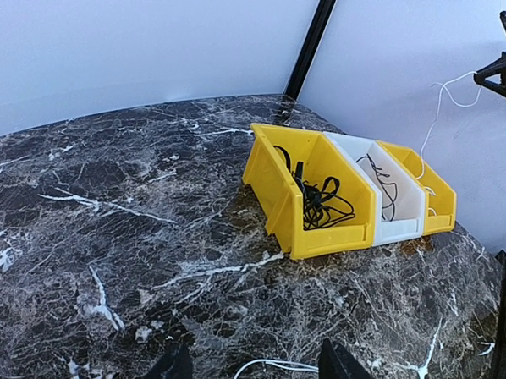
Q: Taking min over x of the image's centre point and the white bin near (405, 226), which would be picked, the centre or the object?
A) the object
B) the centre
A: B
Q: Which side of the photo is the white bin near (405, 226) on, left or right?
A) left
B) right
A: B
